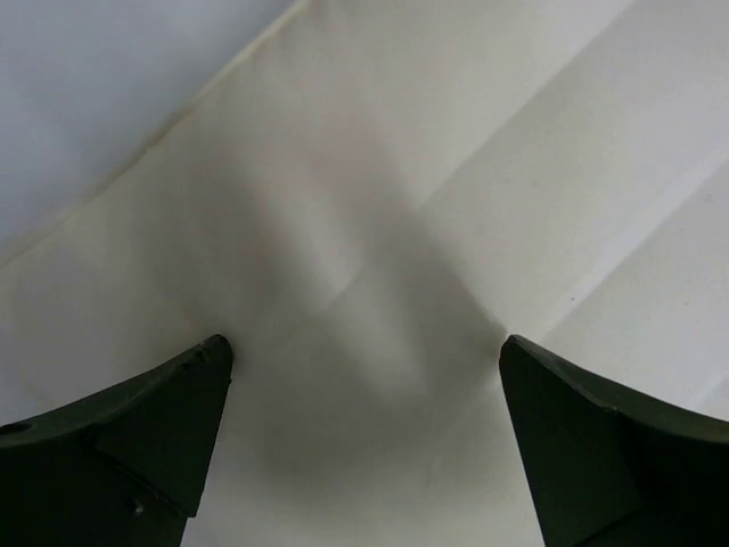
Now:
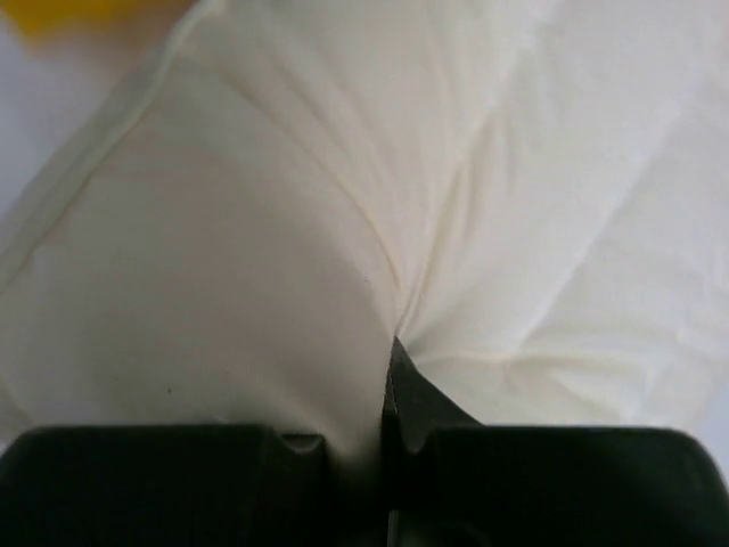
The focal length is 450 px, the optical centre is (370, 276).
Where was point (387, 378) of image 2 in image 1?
on the gripper
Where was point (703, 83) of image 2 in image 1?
out of view
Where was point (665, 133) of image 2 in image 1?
out of view
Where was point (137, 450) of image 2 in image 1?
on the gripper
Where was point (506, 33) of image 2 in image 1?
out of view
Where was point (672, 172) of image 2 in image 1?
out of view
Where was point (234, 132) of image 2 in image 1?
out of view
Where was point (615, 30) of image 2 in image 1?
out of view
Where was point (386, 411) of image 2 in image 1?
on the gripper
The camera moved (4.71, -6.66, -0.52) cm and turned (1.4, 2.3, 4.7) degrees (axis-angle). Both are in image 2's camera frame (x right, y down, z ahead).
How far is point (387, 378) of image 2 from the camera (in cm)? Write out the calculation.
Match in image 1: it moves with the camera, so can't triangulate
Depth by eye: about 10.4 cm
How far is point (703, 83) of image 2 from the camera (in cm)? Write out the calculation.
Match in image 1: out of view, so can't triangulate
Depth by eye: about 26.6 cm
